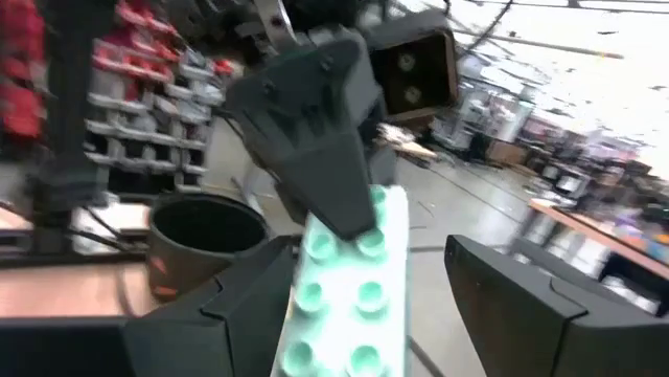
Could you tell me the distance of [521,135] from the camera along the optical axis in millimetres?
5388

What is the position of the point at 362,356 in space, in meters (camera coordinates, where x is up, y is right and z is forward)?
(-0.037, 0.006, 0.076)

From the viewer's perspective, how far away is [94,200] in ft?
1.648

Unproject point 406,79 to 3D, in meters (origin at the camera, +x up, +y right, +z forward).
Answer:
(0.059, 0.038, 0.179)

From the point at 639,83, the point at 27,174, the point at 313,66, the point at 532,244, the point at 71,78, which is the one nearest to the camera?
the point at 313,66

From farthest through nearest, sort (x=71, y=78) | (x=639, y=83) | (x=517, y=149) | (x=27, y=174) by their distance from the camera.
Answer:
1. (x=517, y=149)
2. (x=639, y=83)
3. (x=27, y=174)
4. (x=71, y=78)

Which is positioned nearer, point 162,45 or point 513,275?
point 513,275

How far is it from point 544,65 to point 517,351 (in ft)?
20.142

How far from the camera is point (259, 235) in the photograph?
21.15 inches

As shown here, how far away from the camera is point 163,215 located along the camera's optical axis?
19.89 inches

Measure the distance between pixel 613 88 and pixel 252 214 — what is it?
5652 mm

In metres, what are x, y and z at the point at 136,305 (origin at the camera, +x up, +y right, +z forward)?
(-0.164, -0.286, 0.479)

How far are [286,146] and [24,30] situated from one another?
2481 millimetres

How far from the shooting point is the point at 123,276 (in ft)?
1.694

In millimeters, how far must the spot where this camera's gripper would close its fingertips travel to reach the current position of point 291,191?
33

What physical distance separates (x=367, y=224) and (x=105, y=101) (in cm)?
212.2

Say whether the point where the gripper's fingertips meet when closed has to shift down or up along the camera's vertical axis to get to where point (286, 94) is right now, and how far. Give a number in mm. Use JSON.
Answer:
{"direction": "up", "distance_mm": 56}

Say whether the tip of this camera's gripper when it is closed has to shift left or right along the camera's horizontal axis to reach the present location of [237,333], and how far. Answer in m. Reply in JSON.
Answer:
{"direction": "left", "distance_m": 0.029}

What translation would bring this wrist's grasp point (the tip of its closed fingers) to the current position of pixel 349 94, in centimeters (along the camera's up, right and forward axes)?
(5.4, -0.5, 1.7)

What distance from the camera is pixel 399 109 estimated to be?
0.189 meters

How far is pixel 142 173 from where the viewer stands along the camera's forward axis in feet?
6.638

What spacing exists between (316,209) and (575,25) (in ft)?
19.102

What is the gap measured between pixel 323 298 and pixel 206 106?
2.169 m

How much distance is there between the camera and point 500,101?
5481 mm

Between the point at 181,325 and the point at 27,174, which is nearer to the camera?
the point at 181,325

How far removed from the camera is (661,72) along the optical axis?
13.169ft
